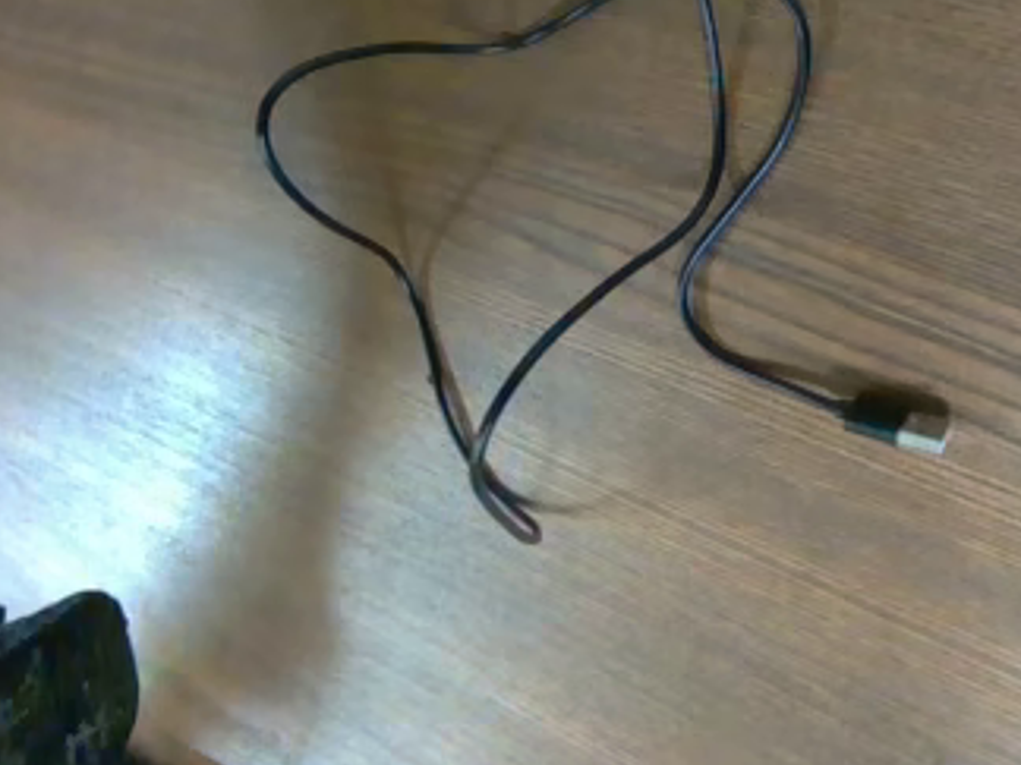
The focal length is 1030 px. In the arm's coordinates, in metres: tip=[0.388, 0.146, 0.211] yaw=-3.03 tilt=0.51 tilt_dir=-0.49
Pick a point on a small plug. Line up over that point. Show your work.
Small plug: pixel (890, 413)
Where the gripper would land: (958, 302)
Offset right in the picture ≈ -0.017 m
Offset up in the picture ≈ -0.034 m
Picture right, in the arm's axes = (cos(yaw), sin(yaw)) = (cos(-3.03), sin(-3.03)) = (-0.994, -0.111)
Picture up, in the arm's axes = (-sin(yaw), cos(yaw)) = (0.111, -0.994)
Move = offset right * picture right + offset up * picture up = -0.017 * (-0.994, -0.111) + (-0.034) * (0.111, -0.994) = (0.013, 0.036) m
Target = tip + move = (0.388, 0.146) + (0.013, 0.036) = (0.401, 0.182) m
Distance to move = sqrt(0.013^2 + 0.036^2) = 0.038 m
Lined up already (within 0.02 m)? 0.038 >= 0.02, so no
